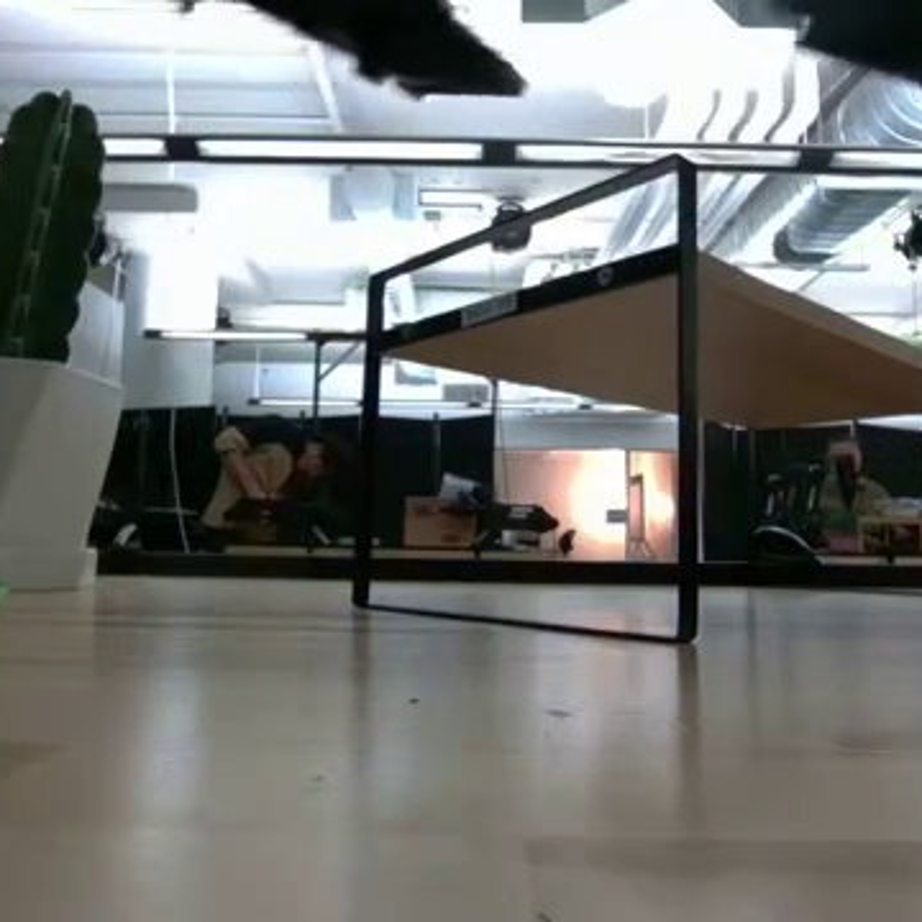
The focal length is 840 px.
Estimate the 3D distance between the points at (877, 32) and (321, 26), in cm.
29.7
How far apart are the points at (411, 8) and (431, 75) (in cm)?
3.6
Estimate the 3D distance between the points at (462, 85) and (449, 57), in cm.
1.6
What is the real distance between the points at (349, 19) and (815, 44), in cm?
26.2
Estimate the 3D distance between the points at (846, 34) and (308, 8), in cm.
29.2
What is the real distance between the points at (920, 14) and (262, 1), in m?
0.361
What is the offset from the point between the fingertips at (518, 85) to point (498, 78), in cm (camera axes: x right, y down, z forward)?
-1.2, -0.1, -0.7
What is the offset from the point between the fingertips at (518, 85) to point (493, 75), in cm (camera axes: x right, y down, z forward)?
-1.5, -0.3, -0.7
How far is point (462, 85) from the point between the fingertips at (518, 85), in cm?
3.4
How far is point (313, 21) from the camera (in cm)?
40.9
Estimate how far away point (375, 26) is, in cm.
45.6
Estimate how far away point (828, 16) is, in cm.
42.6
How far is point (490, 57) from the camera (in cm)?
47.5
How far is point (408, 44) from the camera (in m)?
0.471
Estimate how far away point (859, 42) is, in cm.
45.6
